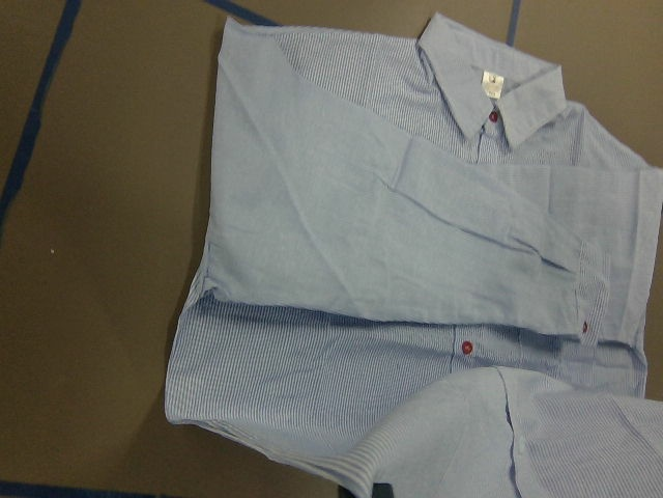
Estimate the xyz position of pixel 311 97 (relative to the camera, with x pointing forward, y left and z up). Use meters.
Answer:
(0.425, 0.018, 0.136)

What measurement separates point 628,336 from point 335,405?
1.279ft

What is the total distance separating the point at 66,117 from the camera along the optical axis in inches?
14.00

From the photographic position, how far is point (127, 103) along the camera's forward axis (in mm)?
373

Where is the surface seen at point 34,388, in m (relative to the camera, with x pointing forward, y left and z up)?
(0.344, 0.213, -0.098)

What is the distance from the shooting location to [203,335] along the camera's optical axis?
0.38 meters

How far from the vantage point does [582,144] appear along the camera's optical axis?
55.9 cm

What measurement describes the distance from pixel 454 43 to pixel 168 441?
44.9cm

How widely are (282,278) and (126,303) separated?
121 millimetres

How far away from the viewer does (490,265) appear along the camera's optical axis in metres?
0.50

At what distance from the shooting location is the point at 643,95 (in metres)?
0.61

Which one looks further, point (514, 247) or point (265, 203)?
point (514, 247)

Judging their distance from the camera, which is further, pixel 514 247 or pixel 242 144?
pixel 514 247

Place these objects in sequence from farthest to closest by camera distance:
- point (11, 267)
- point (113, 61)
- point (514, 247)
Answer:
point (514, 247), point (113, 61), point (11, 267)

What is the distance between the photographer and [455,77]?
0.48 meters

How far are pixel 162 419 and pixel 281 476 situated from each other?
111mm

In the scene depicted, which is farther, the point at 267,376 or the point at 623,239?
the point at 623,239

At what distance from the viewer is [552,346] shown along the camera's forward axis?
53.0cm

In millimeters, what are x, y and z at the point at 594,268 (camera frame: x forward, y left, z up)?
(560, -305, -19)

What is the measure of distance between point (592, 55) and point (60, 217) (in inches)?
23.34

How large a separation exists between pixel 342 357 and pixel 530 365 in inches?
8.98

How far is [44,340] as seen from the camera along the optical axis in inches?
13.68

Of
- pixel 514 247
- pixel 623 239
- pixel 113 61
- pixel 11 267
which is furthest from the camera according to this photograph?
pixel 623 239
